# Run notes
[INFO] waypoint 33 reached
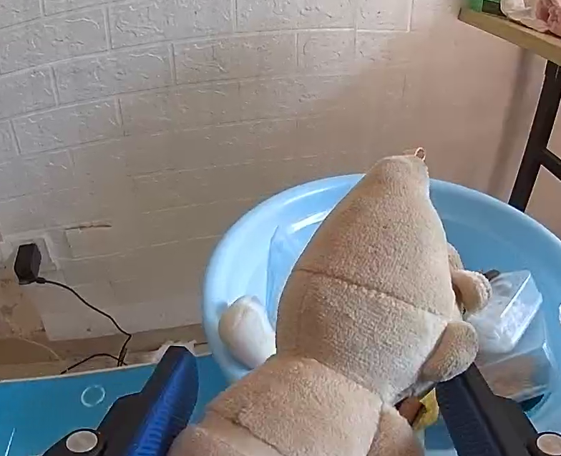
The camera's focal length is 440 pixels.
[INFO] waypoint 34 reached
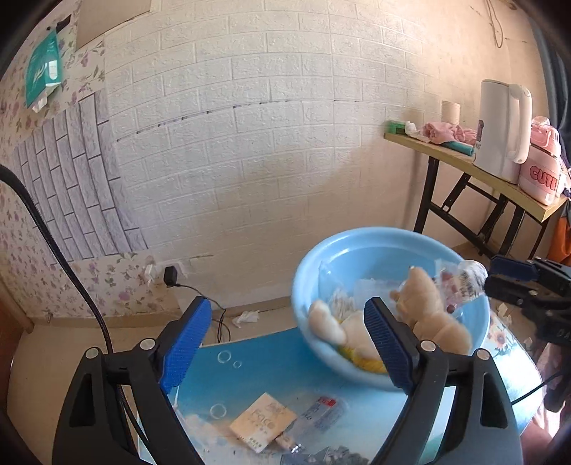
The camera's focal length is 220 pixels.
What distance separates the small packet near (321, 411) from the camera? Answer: 165 mm
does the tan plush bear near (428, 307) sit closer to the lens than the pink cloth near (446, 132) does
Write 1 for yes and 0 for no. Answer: 1
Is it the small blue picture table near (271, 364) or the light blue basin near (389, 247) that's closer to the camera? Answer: the small blue picture table
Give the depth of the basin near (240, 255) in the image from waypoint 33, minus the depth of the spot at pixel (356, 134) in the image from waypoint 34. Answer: -349 mm
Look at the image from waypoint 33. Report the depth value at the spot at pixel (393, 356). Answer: 91 mm
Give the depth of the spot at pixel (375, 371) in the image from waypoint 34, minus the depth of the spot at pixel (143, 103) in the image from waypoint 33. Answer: -522 mm
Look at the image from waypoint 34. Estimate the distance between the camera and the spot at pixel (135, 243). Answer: 660 mm
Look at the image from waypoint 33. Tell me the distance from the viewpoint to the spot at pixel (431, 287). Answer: 97 mm
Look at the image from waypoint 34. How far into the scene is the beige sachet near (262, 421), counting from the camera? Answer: 168 mm
